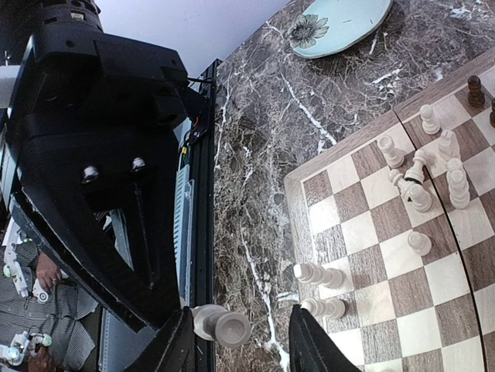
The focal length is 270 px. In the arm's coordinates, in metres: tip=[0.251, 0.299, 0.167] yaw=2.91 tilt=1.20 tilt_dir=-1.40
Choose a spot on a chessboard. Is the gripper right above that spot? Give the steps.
Chessboard: pixel (418, 315)
Spot straight below the gripper: (241, 321)
Gap right in the picture ≈ 0.044 m
Gap up in the picture ≈ -0.005 m (as if seen from straight overhead; perspective puts the point's pixel above the landing spot)
Picture right, in the arm's axes = (cos(yaw), sin(yaw)) = (cos(2.91), sin(2.91)) = (-0.973, 0.230)
Picture up, in the arm's axes = (-sin(yaw), cos(yaw)) = (-0.230, -0.973)
Move = gap right × picture right + gap up × picture up = 0.044 × (-0.973, 0.230) + (-0.005) × (-0.230, -0.973) = (-0.042, 0.015) m
New position = tip + move = (0.251, 0.299) + (-0.042, 0.015) = (0.209, 0.314) m
Length of the move = √((-0.042)² + 0.015²) = 0.045 m
Lined up (within 0.02 m)? 0.045 ≥ 0.02, so no
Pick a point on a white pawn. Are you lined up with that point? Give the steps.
White pawn: pixel (431, 125)
Spot straight below the gripper: (241, 321)
Gap right in the picture ≈ 0.102 m
Gap up in the picture ≈ 0.129 m
Picture right, in the arm's axes = (cos(yaw), sin(yaw)) = (cos(2.91), sin(2.91)) = (-0.973, 0.230)
Picture up, in the arm's axes = (-sin(yaw), cos(yaw)) = (-0.230, -0.973)
Move = gap right × picture right + gap up × picture up = 0.102 × (-0.973, 0.230) + 0.129 × (-0.230, -0.973) = (-0.129, -0.102) m
New position = tip + move = (0.251, 0.299) + (-0.129, -0.102) = (0.122, 0.197) m
Length of the move = √((-0.129)² + (-0.102)²) = 0.164 m
Lined up (within 0.02 m)? 0.164 ≥ 0.02, so no
